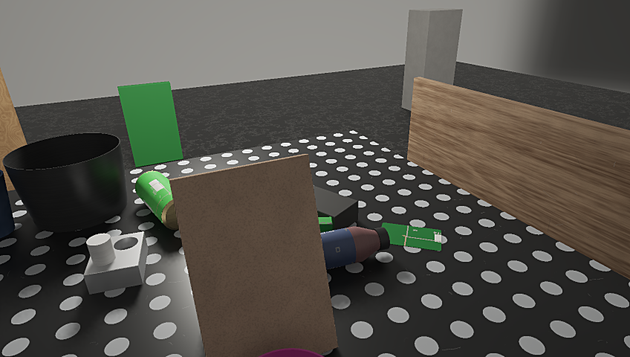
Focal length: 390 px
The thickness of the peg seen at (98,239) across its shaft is 2.6 centimetres.
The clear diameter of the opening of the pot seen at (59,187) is 15.6 centimetres.
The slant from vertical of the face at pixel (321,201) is 90 degrees.
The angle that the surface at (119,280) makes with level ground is 90 degrees.
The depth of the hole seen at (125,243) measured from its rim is 1.5 centimetres.
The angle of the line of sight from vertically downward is 65 degrees.
